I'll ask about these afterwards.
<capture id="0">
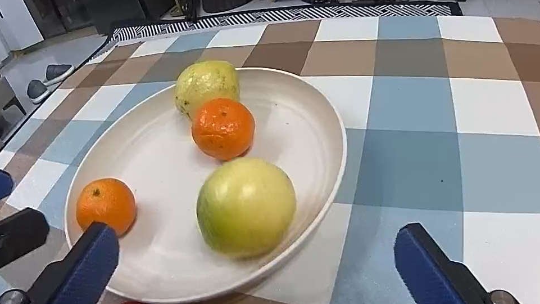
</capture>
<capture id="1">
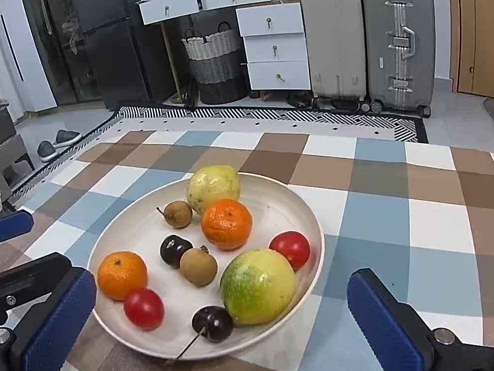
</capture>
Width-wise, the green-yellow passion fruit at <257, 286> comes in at 5.3 cm.
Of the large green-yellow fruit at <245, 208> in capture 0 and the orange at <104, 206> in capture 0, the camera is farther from the orange.
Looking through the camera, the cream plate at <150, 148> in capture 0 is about 30.2 cm away.
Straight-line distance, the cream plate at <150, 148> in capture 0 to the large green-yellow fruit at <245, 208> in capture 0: 15.9 cm.
